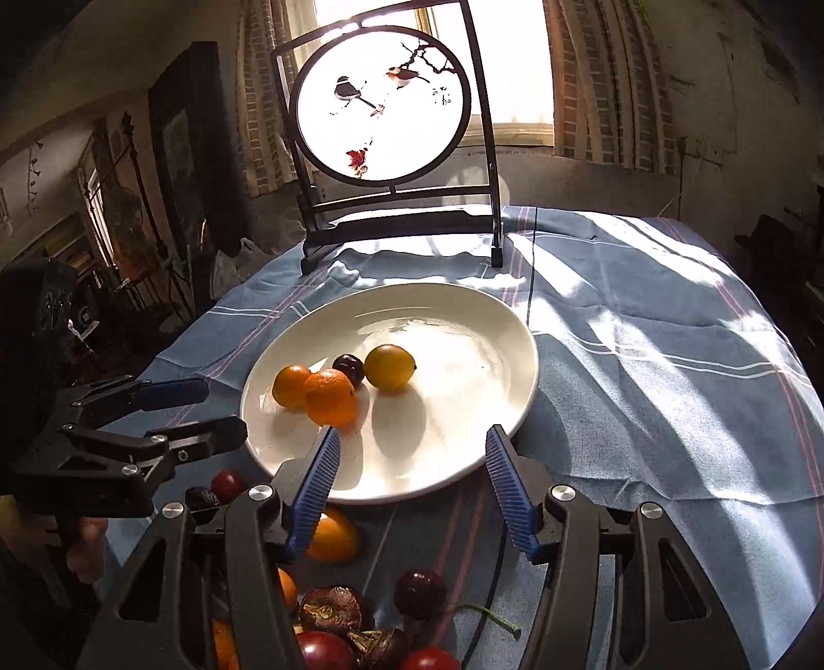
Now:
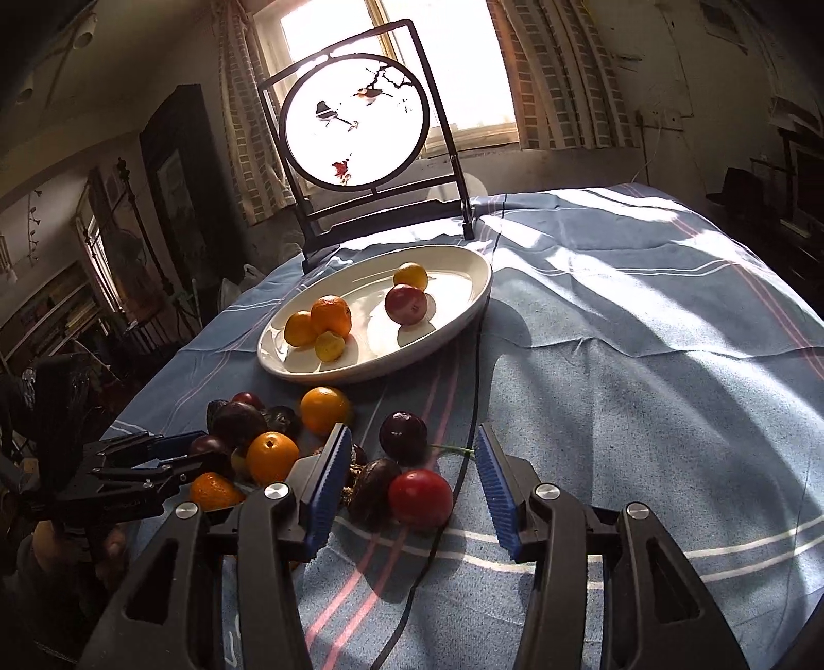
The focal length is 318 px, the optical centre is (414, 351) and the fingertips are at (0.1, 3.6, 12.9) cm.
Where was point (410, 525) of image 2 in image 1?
out of view
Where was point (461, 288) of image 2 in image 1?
[496, 374]
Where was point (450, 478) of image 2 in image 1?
[465, 638]
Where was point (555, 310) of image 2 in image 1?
[602, 423]
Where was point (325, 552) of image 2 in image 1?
out of view
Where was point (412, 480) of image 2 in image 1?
[423, 665]
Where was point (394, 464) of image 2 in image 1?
[406, 641]
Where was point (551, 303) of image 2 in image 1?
[597, 409]
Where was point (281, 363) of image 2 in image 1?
[269, 432]
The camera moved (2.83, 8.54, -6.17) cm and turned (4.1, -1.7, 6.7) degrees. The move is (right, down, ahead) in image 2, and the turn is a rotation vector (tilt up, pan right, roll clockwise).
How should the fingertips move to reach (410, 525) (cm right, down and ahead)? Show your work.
Match in image 1: out of view, so can't triangulate
Estimated depth ≈ 13.1 cm
Right of the camera ≈ -0.2 cm
Down from the camera ≈ 8.0 cm
From the fingertips = (right, down, depth) - fingertips = (-0.2, 8.0, 13.1) - (0.1, 3.6, 12.9) = (-0.3, 4.4, 0.2) cm
Would the fingertips close on that exact spot? no
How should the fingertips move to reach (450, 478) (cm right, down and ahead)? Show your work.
Match in image 1: (465, 638)
Lens distortion: too large to triangulate
Estimated depth ≈ 16.5 cm
Right of the camera ≈ 2.0 cm
Down from the camera ≈ 7.0 cm
From the fingertips = (right, down, depth) - fingertips = (2.0, 7.0, 16.5) - (0.1, 3.6, 12.9) = (1.9, 3.4, 3.6) cm
Would the fingertips close on that exact spot? no
